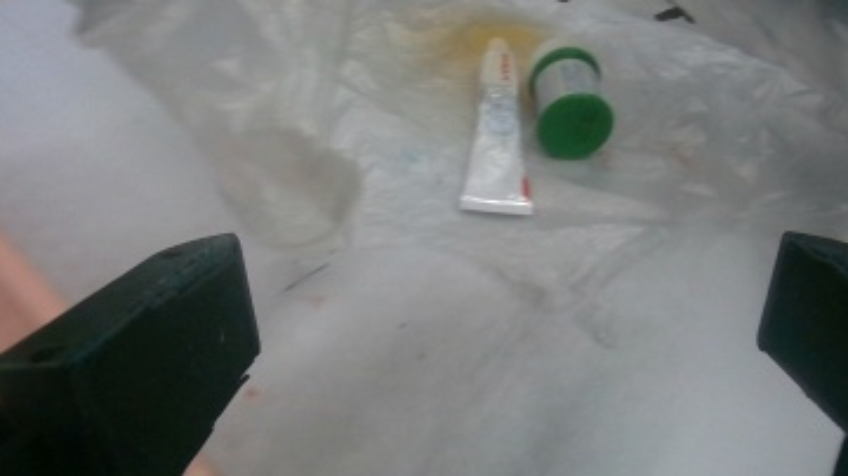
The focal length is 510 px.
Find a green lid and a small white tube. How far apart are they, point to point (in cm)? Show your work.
Green lid: at (578, 119), depth ≈ 25.5 cm
Small white tube: at (498, 189), depth ≈ 24.8 cm
Offset across the image ≈ 5.5 cm
Depth offset = 25.5 - 24.8 = 0.7 cm
Total distance = √(offset across the image² + depth offset²) = √(5.5² + 0.7²) = 5.5 cm
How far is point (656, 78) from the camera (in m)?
0.327
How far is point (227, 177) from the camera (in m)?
0.235
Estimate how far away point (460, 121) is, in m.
0.281
